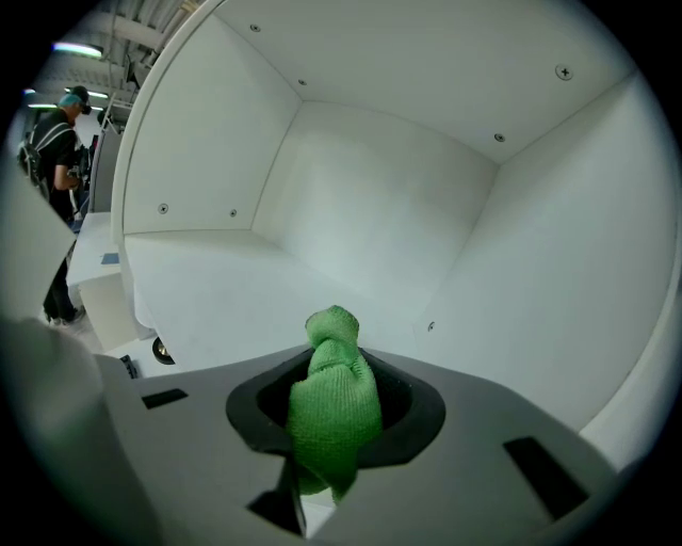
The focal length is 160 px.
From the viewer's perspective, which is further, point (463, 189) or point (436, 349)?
point (463, 189)

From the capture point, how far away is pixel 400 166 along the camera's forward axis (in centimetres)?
23.0

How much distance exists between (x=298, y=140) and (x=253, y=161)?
0.11 metres

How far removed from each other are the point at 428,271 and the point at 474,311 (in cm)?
11.5

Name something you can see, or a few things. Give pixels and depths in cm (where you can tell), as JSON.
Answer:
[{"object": "green cloth", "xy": [330, 415]}, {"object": "shelf", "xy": [213, 288], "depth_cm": 14.6}]

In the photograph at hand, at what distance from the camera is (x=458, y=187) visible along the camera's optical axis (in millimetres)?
206

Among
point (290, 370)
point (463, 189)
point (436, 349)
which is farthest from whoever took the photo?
point (463, 189)

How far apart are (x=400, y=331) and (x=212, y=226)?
1.195ft

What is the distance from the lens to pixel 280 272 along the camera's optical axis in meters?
0.24

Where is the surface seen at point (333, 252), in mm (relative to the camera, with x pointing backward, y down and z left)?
(-291, -32, 15)

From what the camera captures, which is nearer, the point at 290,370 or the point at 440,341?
the point at 290,370

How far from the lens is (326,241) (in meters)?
0.29

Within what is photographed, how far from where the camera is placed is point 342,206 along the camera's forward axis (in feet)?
0.89

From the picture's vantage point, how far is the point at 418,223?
23.8 cm

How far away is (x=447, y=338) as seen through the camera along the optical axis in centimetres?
16.0

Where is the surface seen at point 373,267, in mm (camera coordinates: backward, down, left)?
(-272, -4, -55)

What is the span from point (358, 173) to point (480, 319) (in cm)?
27.1

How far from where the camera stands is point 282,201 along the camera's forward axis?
12.04 inches
